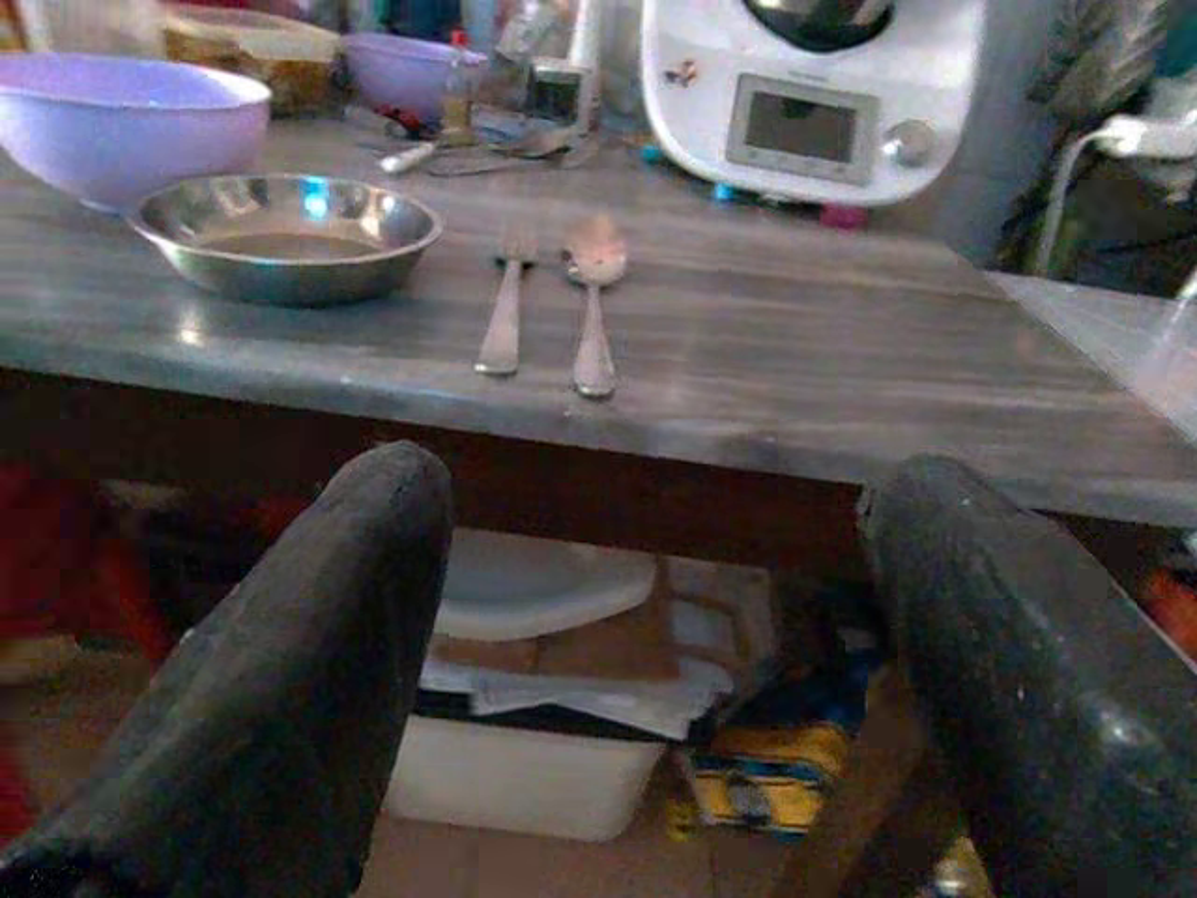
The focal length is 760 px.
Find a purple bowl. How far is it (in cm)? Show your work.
Location: (401, 73)
Opposite edges: (349, 63), (444, 85)
Size in pixels = √((444 − 349)² + (85 − 63)²) = 98 px
Real size ≈ 8.8 cm
Distance from the camera = focal length × real size / size in pixels = 760 × 8.8 / 98 = 68.2 cm
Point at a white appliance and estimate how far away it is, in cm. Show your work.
Location: (857, 126)
Opposite edges: (646, 102), (971, 102)
Size in pixels = 971 − 646 = 325 px
Real size ≈ 27.3 cm
Distance from the camera = focal length × real size / size in pixels = 760 × 27.3 / 325 = 63.8 cm
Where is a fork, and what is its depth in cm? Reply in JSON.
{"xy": [517, 247], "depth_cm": 43.2}
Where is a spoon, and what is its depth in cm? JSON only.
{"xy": [595, 251], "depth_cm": 42.6}
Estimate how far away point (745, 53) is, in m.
0.63
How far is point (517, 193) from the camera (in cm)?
56.1
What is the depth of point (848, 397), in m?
0.35
